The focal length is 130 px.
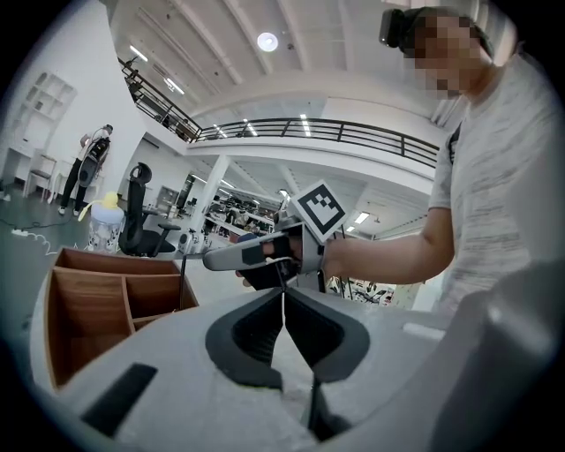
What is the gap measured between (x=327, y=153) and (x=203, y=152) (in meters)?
3.686

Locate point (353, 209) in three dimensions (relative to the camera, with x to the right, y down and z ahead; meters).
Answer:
(2.222, -0.401, 3.892)

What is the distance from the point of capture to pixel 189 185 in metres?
5.017

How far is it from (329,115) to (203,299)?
12.627ft

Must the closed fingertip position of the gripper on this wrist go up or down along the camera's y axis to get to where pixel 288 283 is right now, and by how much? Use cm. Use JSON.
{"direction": "down", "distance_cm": 2.7}

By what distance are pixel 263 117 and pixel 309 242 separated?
14.706ft

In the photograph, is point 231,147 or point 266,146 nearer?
point 266,146

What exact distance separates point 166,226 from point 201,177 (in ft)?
16.499

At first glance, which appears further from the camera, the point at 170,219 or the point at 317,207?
the point at 170,219

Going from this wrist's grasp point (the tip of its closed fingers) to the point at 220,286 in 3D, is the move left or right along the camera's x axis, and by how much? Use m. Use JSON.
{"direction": "left", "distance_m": 0.273}

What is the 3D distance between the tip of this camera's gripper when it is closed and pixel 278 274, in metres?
0.067

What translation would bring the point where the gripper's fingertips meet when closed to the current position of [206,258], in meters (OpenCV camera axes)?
(-0.099, -0.011, 0.033)

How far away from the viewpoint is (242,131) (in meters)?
3.360

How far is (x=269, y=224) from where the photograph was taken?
2516 mm

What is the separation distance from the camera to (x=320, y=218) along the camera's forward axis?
6.19 inches

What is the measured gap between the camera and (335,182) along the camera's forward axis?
3.051m

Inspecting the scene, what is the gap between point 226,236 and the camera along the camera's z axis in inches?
128.60

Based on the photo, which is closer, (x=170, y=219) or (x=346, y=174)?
(x=346, y=174)

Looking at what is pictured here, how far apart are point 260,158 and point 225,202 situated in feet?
4.180

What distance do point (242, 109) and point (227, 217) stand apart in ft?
11.425

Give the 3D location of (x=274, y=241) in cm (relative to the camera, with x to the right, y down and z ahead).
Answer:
(-0.9, 2.3, 15.8)

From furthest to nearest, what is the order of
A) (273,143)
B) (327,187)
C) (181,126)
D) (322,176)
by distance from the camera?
(181,126) > (322,176) > (273,143) > (327,187)

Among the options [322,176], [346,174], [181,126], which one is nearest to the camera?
[346,174]

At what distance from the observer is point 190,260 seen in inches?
23.39

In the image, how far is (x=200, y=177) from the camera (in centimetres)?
503.8

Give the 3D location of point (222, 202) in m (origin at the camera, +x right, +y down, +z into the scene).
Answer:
(-1.377, -0.458, 2.910)

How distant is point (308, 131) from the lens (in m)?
2.671
